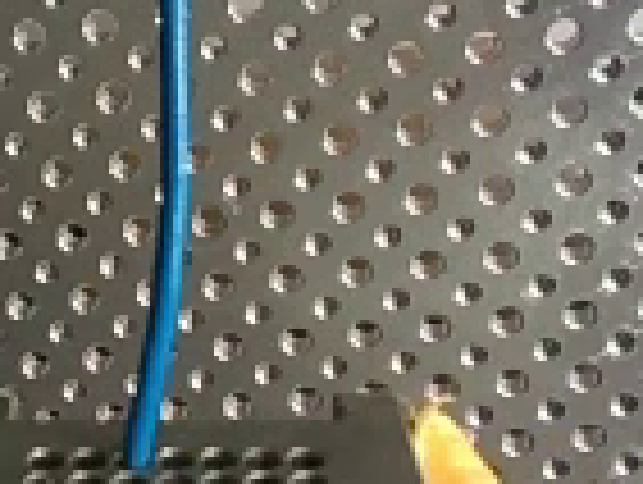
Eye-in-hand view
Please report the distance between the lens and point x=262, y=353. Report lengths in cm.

40.6 centimetres.

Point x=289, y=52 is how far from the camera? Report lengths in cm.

37.0 centimetres.

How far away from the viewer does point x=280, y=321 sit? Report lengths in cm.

40.2 centimetres.

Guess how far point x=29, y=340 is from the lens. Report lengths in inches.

16.0 inches.

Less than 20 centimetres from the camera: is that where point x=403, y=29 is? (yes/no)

No.

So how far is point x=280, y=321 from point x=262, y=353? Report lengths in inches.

0.5 inches.

